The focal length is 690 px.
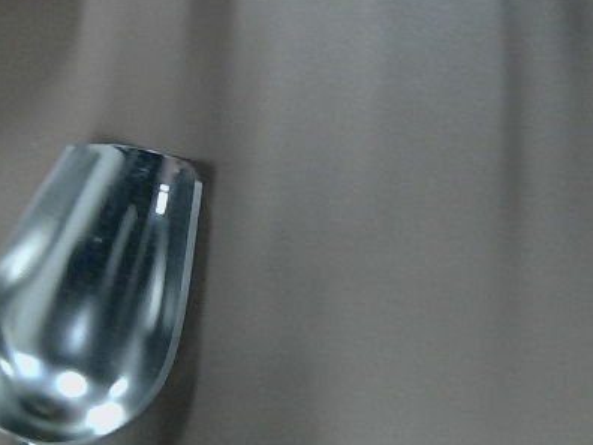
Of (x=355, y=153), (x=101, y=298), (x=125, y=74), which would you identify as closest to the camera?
(x=101, y=298)

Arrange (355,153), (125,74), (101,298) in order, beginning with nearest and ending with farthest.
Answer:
1. (101,298)
2. (355,153)
3. (125,74)

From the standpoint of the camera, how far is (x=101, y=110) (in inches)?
14.67

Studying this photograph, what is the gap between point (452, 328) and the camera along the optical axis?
33.3cm

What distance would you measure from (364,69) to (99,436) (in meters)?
0.219

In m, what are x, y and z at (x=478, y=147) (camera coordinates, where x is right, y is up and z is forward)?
(0.091, 0.038, 0.344)

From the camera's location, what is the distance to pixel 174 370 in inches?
13.69

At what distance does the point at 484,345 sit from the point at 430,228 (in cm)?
6.2

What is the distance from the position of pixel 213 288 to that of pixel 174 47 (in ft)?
0.427

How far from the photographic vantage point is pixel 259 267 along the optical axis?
1.148 feet

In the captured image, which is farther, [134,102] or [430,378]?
[134,102]

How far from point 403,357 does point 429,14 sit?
176 mm

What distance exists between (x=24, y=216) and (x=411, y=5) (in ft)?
0.752

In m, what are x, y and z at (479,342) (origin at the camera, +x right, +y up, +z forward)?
(0.089, -0.058, 0.330)

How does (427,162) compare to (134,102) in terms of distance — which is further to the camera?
(134,102)

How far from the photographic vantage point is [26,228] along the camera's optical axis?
341 mm

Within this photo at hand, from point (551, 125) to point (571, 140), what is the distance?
0.040 feet

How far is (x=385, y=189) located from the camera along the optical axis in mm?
347

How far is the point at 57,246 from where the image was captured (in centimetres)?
33.0

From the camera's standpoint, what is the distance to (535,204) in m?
0.336

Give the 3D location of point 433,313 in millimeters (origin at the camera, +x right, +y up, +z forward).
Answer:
(67, -45, 335)

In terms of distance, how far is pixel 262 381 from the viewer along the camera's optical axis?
1.120 ft

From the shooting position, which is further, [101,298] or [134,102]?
[134,102]
